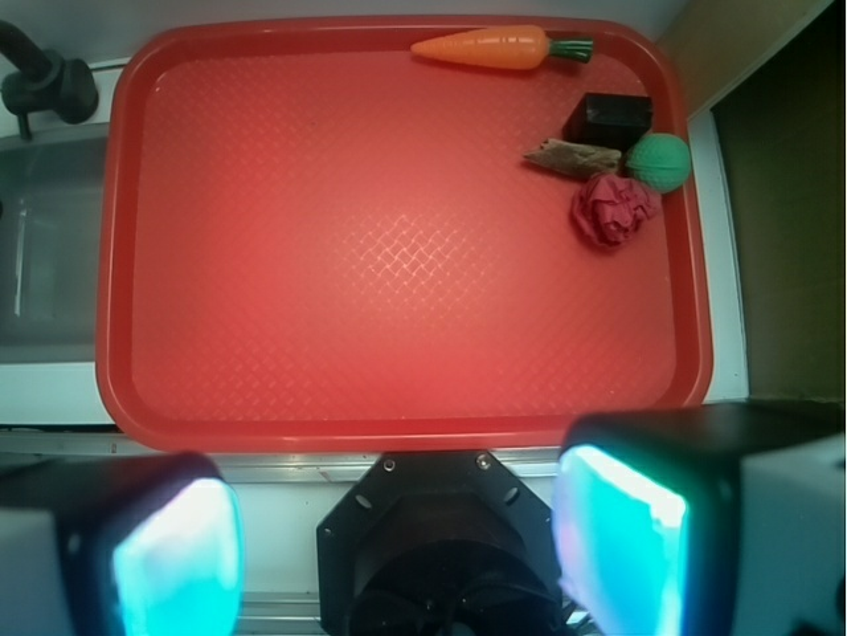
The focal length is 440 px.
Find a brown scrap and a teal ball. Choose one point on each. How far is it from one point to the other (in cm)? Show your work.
Brown scrap: at (572, 158), depth ≈ 29.5 cm
Teal ball: at (658, 160), depth ≈ 27.6 cm
Gap in the image plane ≈ 5.1 cm
Depth gap = 29.5 - 27.6 = 1.9 cm
Straight-line distance = sqrt(gap in the image plane^2 + depth gap^2) = sqrt(5.1^2 + 1.9^2) = 5.4 cm
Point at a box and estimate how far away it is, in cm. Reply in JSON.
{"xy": [608, 119], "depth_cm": 27.3}
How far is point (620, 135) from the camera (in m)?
0.285
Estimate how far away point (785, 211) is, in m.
0.270
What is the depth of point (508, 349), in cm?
30.1
